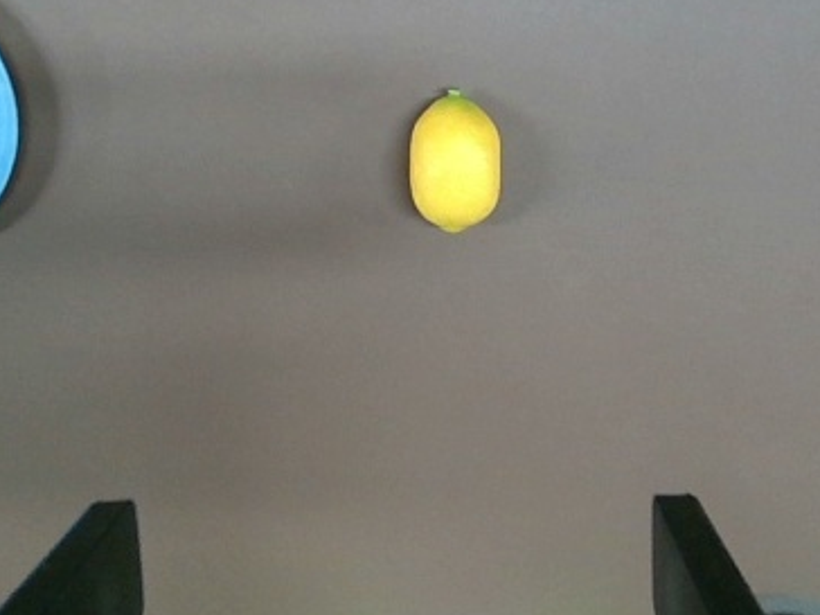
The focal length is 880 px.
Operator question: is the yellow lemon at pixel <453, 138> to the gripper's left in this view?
no
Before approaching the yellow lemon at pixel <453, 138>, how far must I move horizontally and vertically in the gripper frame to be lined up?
right by 0.5 in, then up by 1.9 in
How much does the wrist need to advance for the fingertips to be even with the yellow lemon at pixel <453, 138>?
15.4 in
